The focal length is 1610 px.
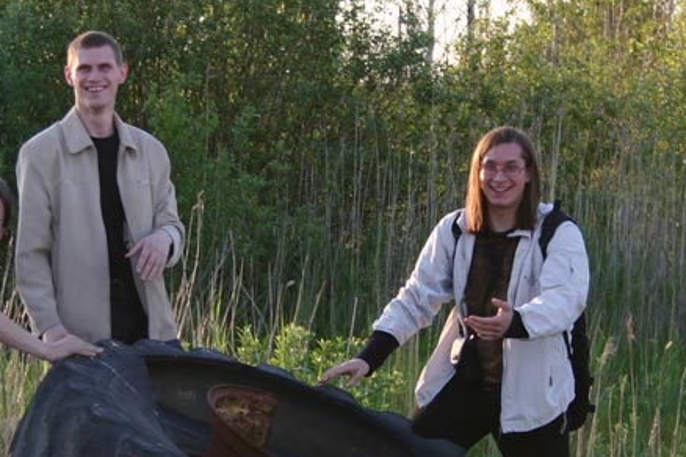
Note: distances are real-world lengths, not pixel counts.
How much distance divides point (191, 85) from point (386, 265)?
3.97 m

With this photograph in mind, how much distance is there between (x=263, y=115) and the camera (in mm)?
14915

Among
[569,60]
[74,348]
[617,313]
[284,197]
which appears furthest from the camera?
[569,60]

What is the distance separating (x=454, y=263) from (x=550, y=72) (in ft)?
38.9

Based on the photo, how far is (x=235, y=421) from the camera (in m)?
5.20

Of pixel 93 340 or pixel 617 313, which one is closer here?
pixel 93 340

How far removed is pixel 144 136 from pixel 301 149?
947 cm

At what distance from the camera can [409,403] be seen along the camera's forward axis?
8.17m

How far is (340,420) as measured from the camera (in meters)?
5.62

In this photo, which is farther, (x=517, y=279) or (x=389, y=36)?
(x=389, y=36)

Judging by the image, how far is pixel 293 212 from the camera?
13617 mm

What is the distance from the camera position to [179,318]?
8.58m

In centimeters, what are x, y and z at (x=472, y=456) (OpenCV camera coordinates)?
(62, 110, 777)

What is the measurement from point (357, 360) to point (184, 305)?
3.25 m

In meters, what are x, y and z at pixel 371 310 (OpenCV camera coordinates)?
(0.20, 0.58, 11.37)

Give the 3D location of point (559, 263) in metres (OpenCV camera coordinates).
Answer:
(0.68, 0.11, 5.11)

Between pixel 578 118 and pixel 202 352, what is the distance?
11.1 meters

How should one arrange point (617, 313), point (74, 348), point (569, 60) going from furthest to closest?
point (569, 60) → point (617, 313) → point (74, 348)

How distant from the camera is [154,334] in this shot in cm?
549

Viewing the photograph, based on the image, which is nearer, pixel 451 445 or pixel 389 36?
pixel 451 445

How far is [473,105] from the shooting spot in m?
15.8

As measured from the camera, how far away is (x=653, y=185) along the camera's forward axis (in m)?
11.9

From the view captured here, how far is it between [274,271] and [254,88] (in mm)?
3729
